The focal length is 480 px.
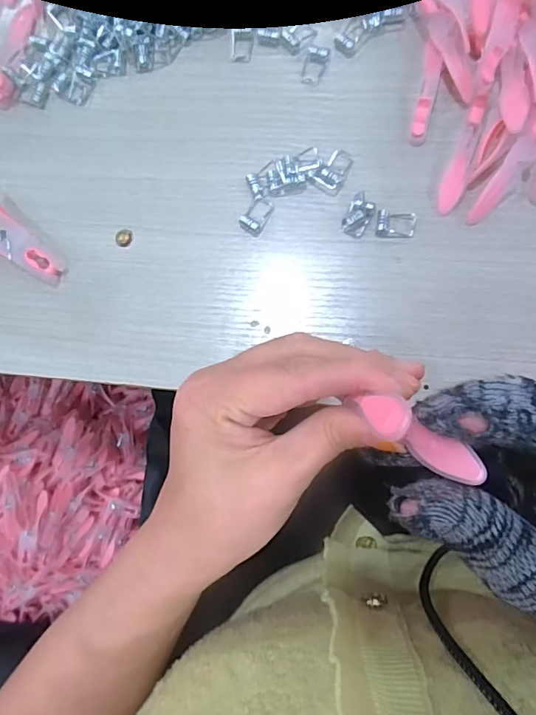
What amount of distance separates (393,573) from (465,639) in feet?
0.274

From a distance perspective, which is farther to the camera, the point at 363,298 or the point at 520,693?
the point at 363,298

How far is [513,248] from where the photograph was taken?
282 mm

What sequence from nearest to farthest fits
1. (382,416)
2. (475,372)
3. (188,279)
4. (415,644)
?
(382,416), (415,644), (475,372), (188,279)

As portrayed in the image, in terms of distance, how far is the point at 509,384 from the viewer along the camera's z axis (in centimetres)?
15.4

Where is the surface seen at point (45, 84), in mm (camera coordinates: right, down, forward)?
(-154, -188, 329)

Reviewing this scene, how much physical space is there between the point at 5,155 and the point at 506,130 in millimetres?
325

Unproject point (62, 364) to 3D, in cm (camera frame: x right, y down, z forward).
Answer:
(-13.1, 0.4, 30.3)

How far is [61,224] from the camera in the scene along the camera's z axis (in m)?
0.317

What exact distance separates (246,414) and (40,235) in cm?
22.1

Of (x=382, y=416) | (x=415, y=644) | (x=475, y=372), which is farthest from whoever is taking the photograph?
(x=475, y=372)

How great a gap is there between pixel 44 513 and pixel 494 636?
0.604 m

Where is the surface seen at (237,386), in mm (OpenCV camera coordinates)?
(-11, 11, 178)

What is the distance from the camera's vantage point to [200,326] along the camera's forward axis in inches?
11.75

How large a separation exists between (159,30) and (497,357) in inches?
12.03

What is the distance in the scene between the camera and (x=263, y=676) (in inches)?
8.02

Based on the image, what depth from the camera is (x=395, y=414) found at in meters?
0.173

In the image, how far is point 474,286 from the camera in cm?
28.4

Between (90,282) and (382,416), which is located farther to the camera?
(90,282)

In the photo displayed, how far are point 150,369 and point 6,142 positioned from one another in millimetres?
193

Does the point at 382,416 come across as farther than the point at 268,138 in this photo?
No

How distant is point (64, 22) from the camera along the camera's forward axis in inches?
12.99

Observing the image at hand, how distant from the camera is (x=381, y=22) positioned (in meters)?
0.308
